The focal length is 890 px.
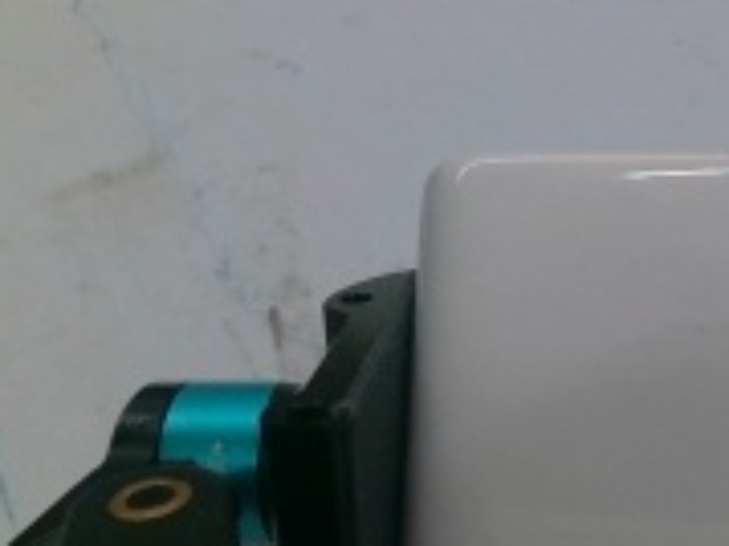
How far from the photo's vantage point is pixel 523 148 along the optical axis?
0.203 m

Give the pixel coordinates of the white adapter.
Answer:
(641, 401)

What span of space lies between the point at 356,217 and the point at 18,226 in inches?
3.05

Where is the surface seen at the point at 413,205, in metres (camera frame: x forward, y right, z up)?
(0.199, 0.012, 0.015)

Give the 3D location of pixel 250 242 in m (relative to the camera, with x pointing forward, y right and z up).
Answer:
(0.203, -0.023, 0.006)

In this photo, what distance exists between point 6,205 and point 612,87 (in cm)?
14.4

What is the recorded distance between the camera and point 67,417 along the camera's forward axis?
7.33 inches

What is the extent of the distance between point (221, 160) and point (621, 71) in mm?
97

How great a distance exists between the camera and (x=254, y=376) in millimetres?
182

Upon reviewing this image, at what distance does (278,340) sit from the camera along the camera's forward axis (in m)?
0.186

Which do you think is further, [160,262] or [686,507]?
[160,262]

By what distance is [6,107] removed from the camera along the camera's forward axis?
0.814ft

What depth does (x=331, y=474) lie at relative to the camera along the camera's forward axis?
7.0 centimetres

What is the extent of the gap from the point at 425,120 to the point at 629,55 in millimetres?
53

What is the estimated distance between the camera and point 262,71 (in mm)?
237

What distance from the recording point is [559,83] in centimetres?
21.3

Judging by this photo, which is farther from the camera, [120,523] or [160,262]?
[160,262]

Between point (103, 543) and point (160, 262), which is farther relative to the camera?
point (160, 262)
